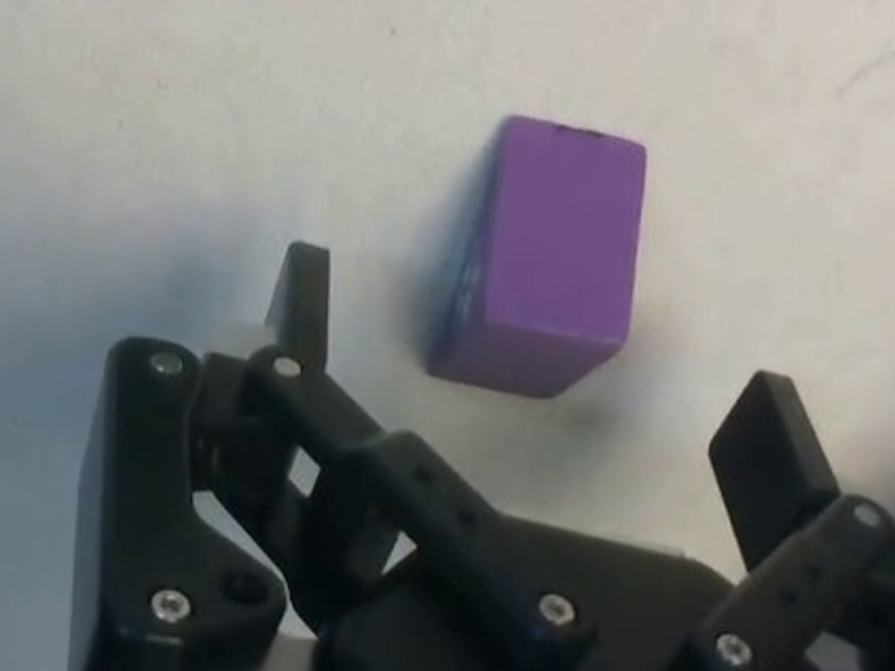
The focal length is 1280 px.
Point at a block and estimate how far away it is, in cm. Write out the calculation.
Location: (542, 282)
Edge pixels: (514, 393), (594, 132)
Apparent span = √((594 - 514)² + (393 - 132)²) = 273 px
Physical span ≈ 5.7 cm
Distance from the camera = focal length × physical span / apparent span = 1280 × 5.7 / 273 = 26.7 cm
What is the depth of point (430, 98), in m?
0.250
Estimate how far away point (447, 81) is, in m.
0.248
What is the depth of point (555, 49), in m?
0.245
